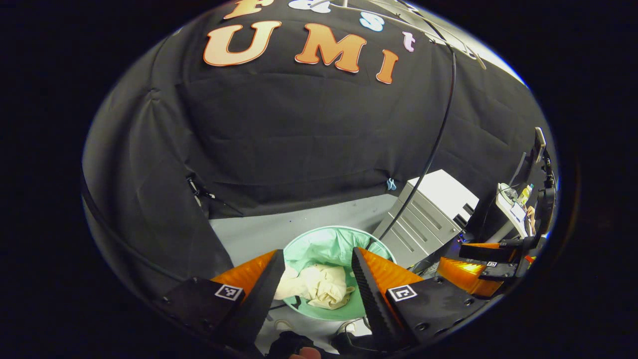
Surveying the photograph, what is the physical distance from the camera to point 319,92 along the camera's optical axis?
631mm

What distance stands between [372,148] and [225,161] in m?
0.870

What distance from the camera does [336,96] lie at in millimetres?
667

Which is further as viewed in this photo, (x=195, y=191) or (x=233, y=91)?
(x=195, y=191)

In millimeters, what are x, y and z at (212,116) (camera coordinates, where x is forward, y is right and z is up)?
(537, -477, 327)

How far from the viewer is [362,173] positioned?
1.085m

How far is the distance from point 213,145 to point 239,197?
0.413m

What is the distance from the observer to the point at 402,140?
39.75 inches

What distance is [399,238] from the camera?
0.759m

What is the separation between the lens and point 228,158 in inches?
27.97

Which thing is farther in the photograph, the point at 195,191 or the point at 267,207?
the point at 267,207

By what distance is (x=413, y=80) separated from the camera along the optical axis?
0.722 metres

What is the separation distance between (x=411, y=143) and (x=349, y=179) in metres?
0.599

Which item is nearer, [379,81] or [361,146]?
[379,81]

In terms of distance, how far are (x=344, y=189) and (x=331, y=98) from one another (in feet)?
2.324

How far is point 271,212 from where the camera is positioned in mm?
1037

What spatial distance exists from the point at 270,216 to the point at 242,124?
27.82 inches

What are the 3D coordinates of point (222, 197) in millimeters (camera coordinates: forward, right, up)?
(856, -603, -114)

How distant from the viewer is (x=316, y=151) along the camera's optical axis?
0.843m

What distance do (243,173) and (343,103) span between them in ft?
2.189

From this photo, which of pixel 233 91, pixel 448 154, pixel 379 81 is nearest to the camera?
pixel 233 91

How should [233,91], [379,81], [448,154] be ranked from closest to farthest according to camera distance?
[233,91] < [379,81] < [448,154]

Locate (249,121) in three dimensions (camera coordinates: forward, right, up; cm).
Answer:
(62.1, -31.2, 30.3)
